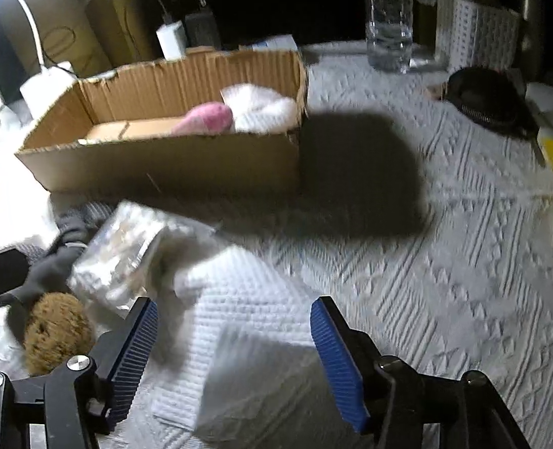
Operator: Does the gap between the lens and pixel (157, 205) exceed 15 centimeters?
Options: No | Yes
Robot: Yes
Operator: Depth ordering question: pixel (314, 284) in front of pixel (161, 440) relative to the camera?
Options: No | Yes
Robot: No
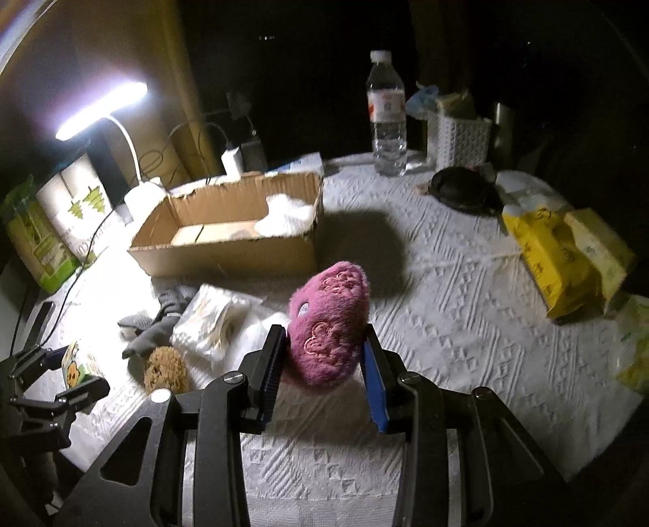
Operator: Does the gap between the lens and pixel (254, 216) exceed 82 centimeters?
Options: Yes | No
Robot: No
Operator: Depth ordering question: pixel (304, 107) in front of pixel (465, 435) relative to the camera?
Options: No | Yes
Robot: No
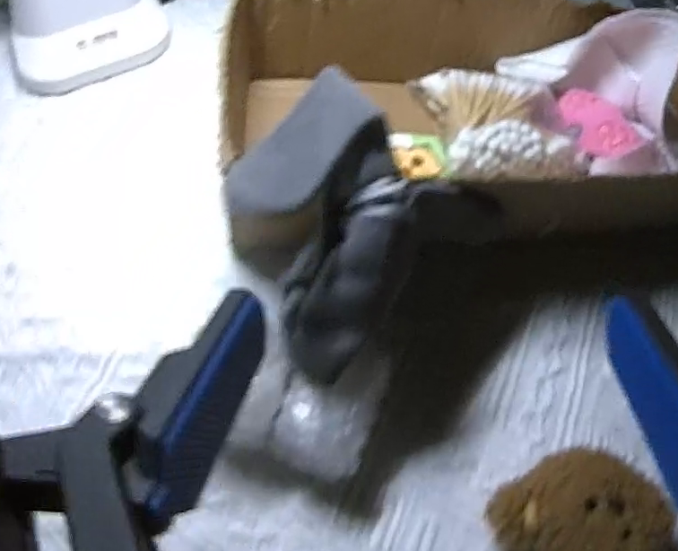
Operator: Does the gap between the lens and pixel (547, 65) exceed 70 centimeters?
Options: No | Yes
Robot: No
